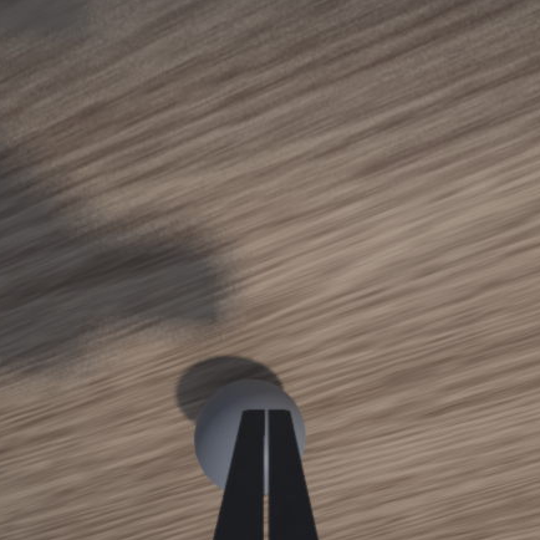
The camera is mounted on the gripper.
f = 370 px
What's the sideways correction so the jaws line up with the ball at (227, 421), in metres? Around 0.014 metres to the left.
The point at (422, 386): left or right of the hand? Right, no doubt.
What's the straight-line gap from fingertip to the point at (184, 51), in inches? It's 4.3 inches.
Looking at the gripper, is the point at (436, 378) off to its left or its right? It's right for the point at (436, 378).
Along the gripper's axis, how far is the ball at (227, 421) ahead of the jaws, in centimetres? Roughly 2.2 centimetres ahead of the tips.
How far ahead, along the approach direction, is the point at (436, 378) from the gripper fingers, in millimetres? I'd say 56 millimetres.
